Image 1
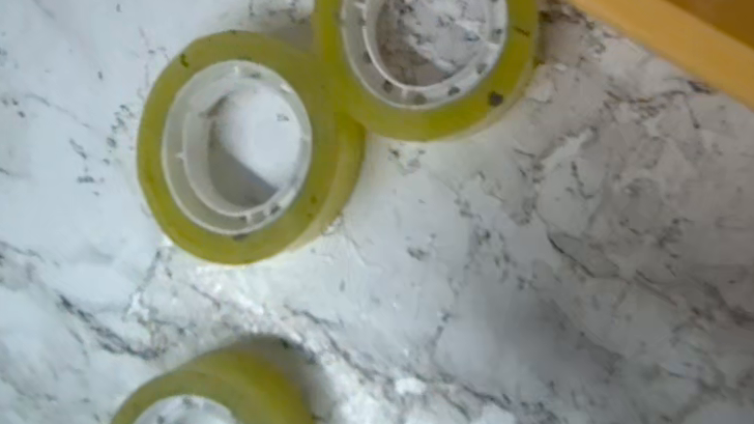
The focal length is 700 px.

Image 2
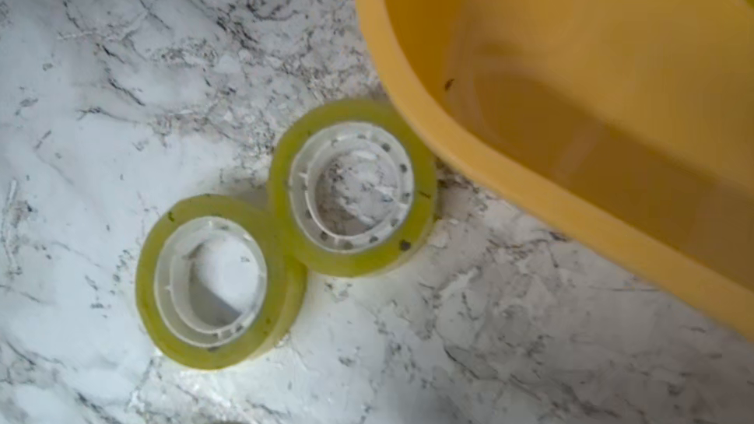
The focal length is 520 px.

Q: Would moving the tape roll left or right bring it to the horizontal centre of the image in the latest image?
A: Right.
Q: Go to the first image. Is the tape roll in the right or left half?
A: Left.
